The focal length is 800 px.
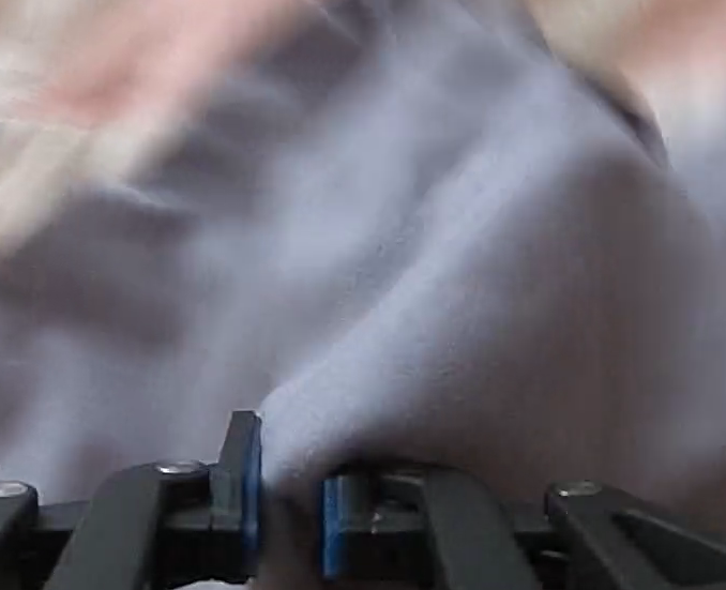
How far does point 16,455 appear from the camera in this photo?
10.30 inches

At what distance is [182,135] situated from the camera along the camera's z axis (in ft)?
1.07

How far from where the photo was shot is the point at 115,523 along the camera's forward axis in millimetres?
84

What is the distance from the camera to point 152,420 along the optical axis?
0.27 m

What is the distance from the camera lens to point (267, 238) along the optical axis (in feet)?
0.99

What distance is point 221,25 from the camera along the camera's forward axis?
0.35 m

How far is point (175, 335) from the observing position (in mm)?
290

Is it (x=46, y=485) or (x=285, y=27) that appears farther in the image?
(x=285, y=27)

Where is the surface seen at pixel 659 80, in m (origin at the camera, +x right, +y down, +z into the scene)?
(0.140, -0.098, 0.348)

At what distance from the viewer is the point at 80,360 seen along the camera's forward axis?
28.2 cm

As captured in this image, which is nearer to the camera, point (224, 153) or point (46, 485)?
point (46, 485)

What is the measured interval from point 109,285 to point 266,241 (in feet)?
0.21

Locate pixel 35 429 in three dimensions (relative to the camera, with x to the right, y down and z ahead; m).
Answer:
(-0.116, 0.050, 0.267)

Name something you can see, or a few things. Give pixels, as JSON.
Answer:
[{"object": "grey garment", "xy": [419, 252]}]

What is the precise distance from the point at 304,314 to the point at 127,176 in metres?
0.11

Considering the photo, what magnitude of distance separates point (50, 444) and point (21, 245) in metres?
0.08

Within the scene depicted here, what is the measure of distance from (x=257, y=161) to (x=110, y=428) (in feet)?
0.40
